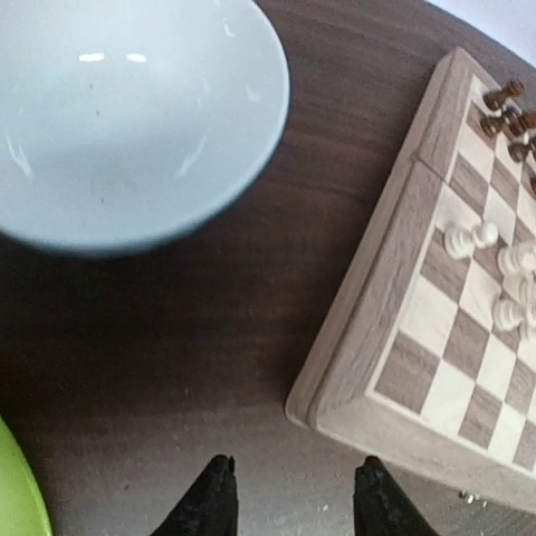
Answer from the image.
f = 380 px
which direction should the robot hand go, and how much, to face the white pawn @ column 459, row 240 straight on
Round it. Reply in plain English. Lining up the fingers on the white pawn @ column 459, row 240 means moving them 8 cm to the right and 3 cm up.
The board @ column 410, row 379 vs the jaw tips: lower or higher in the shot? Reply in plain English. In the shot, the board @ column 410, row 379 appears higher than the jaw tips.
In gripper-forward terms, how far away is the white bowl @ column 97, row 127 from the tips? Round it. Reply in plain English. The axial distance from the jaws to the white bowl @ column 97, row 127 is 8 cm.
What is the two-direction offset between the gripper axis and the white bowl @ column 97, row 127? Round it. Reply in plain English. In the gripper frame, pointing the fingers straight at the white bowl @ column 97, row 127 calls for a shift of 8 cm to the left and 9 cm up.
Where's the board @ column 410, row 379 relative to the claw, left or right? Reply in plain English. Compared with the jaws, the board @ column 410, row 379 is off to the right.
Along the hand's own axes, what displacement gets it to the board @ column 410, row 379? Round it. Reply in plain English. The hand-frame displacement from the fingertips to the board @ column 410, row 379 is 5 cm to the right, 2 cm down and 7 cm forward.
